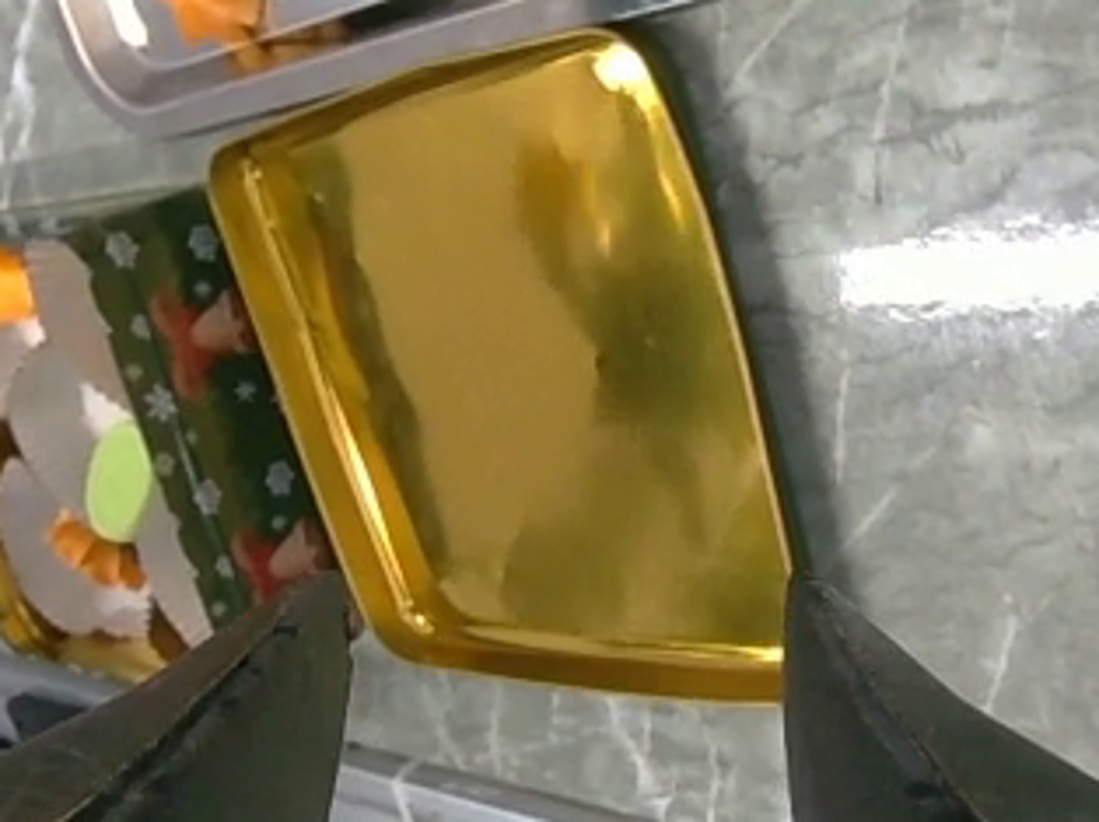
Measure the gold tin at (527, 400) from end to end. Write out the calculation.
Actual size ≈ 18.0 cm
Edge pixels: (413, 74), (629, 691)
Apparent size = √((629 − 413)² + (691 − 74)²) = 654 px
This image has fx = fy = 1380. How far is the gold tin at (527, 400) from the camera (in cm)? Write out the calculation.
Depth = focal length × actual size / apparent size = 1380 × 18.0 / 654 = 38.0 cm
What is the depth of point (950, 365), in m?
0.300
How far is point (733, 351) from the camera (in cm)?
33.5
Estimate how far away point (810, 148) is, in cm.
30.0
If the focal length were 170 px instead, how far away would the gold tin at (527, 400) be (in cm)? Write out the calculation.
Depth = focal length × actual size / apparent size = 170 × 18.0 / 654 = 4.7 cm
